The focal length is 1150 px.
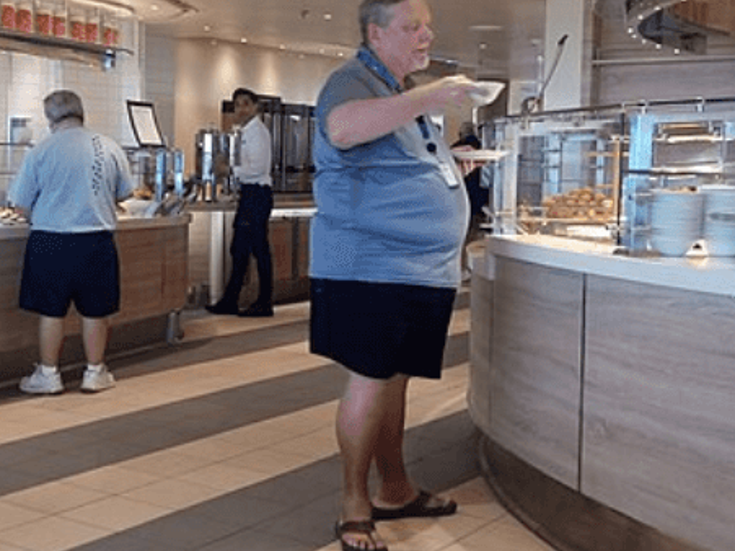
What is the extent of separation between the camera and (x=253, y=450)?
16.1 ft

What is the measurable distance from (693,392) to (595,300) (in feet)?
1.53

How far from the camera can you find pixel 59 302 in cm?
595

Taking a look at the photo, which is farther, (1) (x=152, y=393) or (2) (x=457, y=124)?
(2) (x=457, y=124)

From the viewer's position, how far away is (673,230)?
3.42 m

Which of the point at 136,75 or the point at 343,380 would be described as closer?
the point at 343,380

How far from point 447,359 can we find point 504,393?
3338 mm

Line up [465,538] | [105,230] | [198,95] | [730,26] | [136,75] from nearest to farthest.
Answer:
[465,538] < [105,230] < [730,26] < [136,75] < [198,95]

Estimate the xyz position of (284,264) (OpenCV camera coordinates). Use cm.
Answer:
(-73, -9, 1003)

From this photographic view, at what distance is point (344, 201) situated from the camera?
3.57 m

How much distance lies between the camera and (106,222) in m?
6.05

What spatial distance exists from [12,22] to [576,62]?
4377mm

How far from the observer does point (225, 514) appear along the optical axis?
13.1 ft

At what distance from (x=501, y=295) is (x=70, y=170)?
107 inches

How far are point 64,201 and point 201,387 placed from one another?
1267 millimetres

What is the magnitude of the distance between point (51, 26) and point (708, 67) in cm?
487

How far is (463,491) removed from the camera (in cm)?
447

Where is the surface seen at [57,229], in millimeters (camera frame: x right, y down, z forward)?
(-1615, -240, 5888)

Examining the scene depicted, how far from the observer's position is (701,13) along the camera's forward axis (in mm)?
7706

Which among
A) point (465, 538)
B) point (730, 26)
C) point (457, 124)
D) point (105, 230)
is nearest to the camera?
point (465, 538)

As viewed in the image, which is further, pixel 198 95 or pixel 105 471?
pixel 198 95

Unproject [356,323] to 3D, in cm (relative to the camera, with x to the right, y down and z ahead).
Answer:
(-4, 15, 359)

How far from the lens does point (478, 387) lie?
460cm
